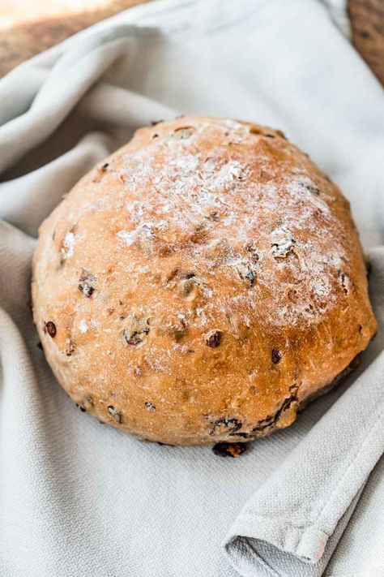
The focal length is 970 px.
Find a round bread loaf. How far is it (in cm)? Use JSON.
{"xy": [200, 285], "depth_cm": 58.7}
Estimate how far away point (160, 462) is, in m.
0.636
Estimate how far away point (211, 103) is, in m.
0.794
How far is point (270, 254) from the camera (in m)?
0.601
